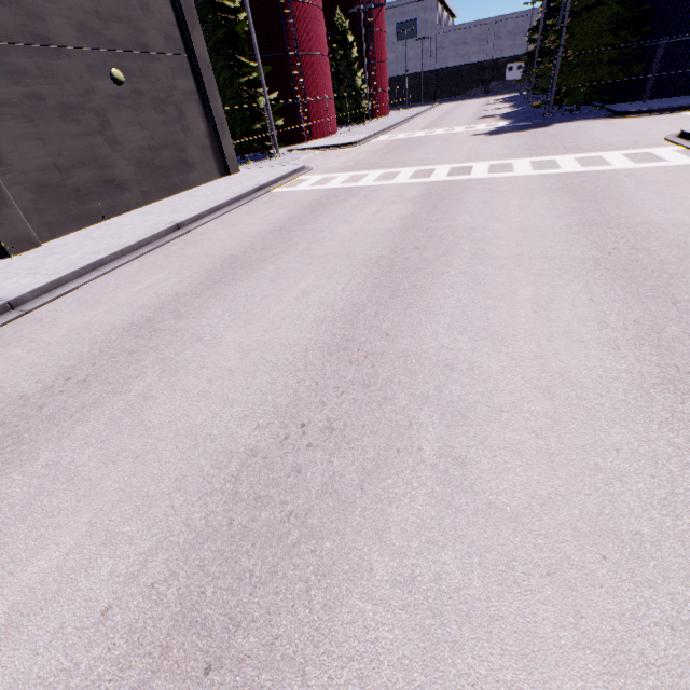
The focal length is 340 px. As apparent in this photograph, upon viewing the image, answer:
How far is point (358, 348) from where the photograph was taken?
4625 mm

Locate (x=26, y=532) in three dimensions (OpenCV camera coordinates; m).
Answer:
(-2.81, 1.65, 3.04)

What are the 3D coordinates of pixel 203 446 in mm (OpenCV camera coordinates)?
(-1470, 1057, 3578)

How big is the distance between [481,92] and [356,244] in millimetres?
79113

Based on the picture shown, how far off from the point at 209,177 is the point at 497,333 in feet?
56.9

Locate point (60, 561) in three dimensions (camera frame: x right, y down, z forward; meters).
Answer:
(-2.30, 1.75, 2.79)

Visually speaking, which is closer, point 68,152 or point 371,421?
point 371,421

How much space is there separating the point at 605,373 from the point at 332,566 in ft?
11.1

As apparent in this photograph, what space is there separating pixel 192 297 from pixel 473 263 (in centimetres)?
537

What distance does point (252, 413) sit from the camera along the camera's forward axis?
3.88 m

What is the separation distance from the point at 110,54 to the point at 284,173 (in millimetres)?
7145

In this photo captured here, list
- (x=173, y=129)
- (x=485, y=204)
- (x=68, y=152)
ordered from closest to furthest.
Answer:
(x=485, y=204), (x=68, y=152), (x=173, y=129)

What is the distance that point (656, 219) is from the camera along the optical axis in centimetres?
689

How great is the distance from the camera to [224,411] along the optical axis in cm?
397

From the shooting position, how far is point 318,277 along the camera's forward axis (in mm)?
6695

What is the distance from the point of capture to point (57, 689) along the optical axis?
2133mm

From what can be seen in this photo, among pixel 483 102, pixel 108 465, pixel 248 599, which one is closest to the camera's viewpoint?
pixel 248 599

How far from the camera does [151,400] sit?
4.30 meters

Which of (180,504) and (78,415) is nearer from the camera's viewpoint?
(180,504)

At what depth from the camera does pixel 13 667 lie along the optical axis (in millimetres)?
2252

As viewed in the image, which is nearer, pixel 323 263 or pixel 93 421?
pixel 93 421

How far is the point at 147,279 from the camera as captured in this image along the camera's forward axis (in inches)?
308

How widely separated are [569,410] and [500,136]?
2088 cm
